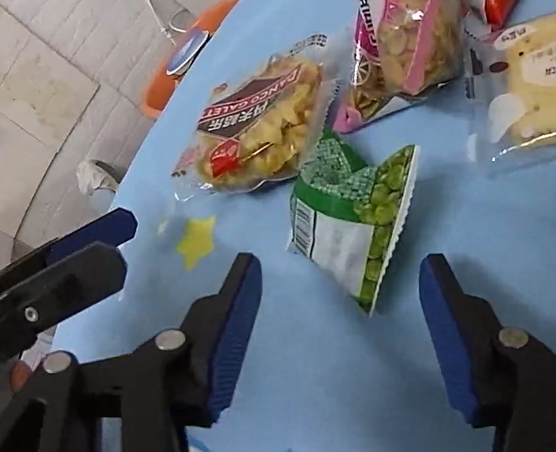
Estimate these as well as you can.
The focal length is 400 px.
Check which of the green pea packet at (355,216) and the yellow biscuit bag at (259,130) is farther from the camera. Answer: the yellow biscuit bag
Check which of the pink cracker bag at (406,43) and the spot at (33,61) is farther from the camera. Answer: the spot at (33,61)
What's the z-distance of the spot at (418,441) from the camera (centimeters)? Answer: 11 cm
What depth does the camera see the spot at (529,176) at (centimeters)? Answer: 11 cm
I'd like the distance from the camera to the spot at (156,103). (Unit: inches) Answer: 28 in
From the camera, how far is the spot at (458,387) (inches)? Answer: 3 in
